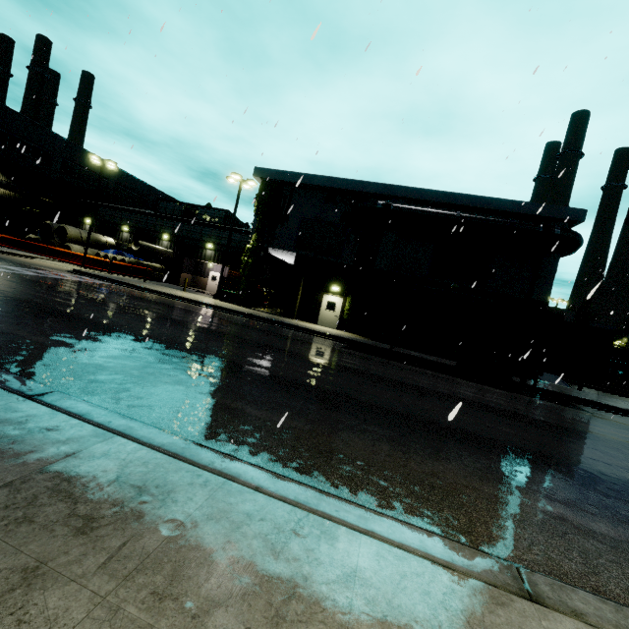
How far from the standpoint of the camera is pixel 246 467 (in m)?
3.08

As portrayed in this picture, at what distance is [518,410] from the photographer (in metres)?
10.4

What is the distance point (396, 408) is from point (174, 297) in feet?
59.7

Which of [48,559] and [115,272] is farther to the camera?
[115,272]

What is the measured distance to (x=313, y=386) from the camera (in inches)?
298

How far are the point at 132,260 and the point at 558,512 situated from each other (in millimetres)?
37078

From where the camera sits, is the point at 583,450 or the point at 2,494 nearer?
the point at 2,494

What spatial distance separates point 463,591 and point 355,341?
16037 millimetres

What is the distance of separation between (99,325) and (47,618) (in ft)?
28.7

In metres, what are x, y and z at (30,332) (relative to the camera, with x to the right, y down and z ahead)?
(-6.07, 0.39, 6.73)

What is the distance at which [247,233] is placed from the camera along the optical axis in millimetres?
35125

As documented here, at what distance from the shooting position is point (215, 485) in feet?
9.03

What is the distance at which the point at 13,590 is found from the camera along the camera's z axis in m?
1.59

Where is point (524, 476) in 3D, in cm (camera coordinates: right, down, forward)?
(343, 265, 515)

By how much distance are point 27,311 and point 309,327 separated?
44.7 ft

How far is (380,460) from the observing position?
4535mm

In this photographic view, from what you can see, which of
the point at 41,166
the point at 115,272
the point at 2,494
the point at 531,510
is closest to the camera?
the point at 2,494

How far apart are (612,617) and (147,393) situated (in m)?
5.59

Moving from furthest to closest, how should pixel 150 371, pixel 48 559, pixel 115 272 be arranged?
pixel 115 272, pixel 150 371, pixel 48 559

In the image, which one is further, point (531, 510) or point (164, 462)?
point (531, 510)

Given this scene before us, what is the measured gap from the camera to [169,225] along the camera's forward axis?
3775 centimetres

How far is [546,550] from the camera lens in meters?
3.33

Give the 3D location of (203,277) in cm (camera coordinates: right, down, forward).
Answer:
(-1356, -452, 3856)
